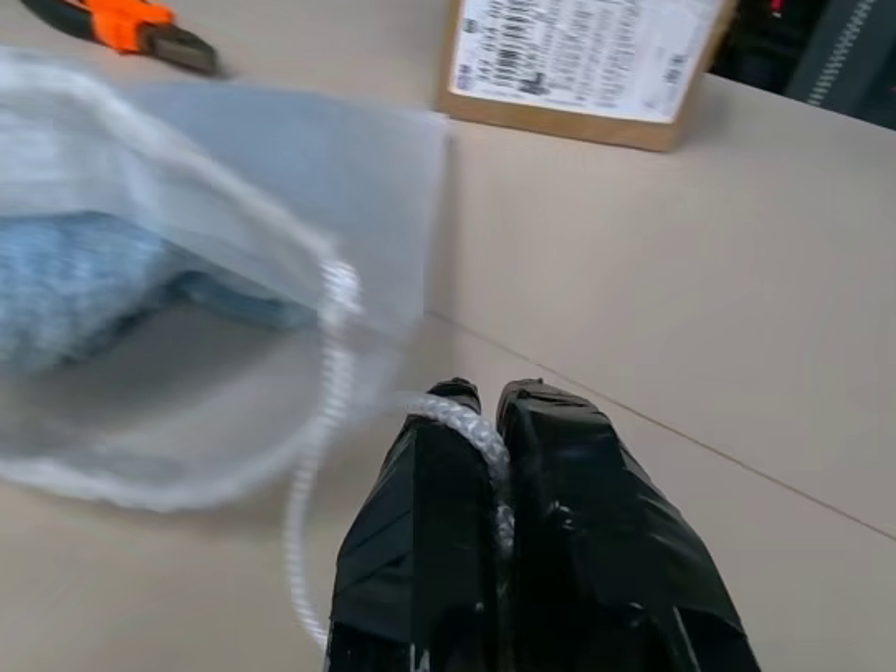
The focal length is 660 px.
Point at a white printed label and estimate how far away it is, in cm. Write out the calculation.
Location: (567, 35)
Endpoints: (461, 18), (700, 54)
Size in the image = sqrt((700 - 461)^2 + (54 - 18)^2) = 242 px
True size ≈ 12.2 cm
Depth = focal length * true size / size in the image = 660 * 12.2 / 242 = 33.3 cm
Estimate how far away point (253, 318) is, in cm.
20.5
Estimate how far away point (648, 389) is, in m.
0.216
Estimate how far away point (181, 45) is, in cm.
34.4
